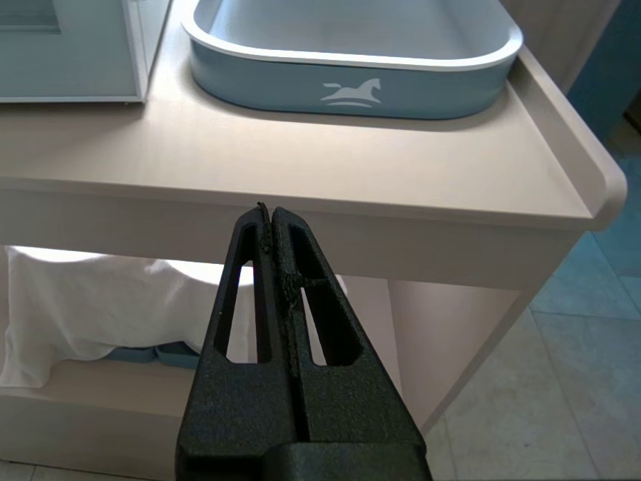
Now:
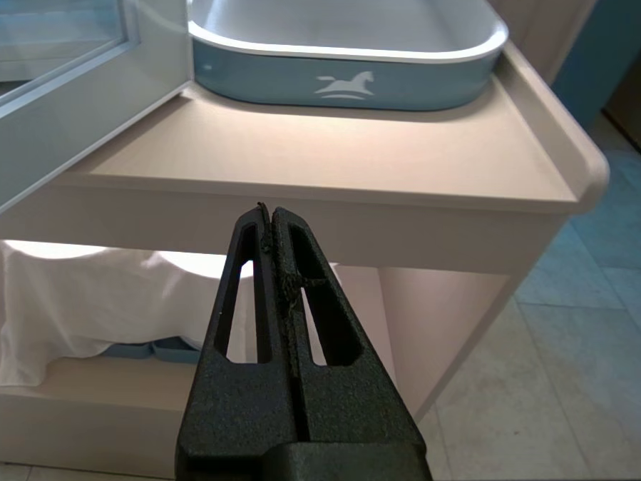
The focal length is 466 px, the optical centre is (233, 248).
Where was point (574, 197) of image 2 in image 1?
[589, 213]
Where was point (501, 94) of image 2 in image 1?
[516, 102]
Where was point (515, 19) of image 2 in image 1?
[530, 24]
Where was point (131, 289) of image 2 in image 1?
[134, 294]
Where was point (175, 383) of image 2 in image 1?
[178, 388]
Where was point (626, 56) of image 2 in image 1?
out of view
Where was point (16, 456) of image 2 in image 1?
[20, 456]
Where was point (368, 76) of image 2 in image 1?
[376, 83]
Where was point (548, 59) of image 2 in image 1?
[566, 65]
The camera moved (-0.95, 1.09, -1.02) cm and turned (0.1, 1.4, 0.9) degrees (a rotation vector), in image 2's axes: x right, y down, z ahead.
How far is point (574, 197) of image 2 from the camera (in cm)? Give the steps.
Same point in image 1: (589, 213)
Lens distortion: small
With the camera's turn undone = (589, 213) rotated by (-0.1, -1.4, -0.9) degrees = (571, 209)
Parallax in y = 209 - 197 = 12 px
Pixels from centre = 209 - 248 = -39 px
Depth = (focal length * move down - pixels from centre * move ahead) / parallax = (466 * 1.09 - (-39) * (-1.02)) / 12 = (507.94 - 39.78) / 12 = 468.16 / 12 = 39.0 cm
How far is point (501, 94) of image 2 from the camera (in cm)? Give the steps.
Same point in image 1: (516, 102)
Lens distortion: small
With the camera's turn undone = (516, 102) rotated by (-0.1, -1.4, -0.9) degrees = (498, 101)
Parallax in y = 101 - 94 = 7 px, too small to triangulate
Depth by eye: about 48.8 cm
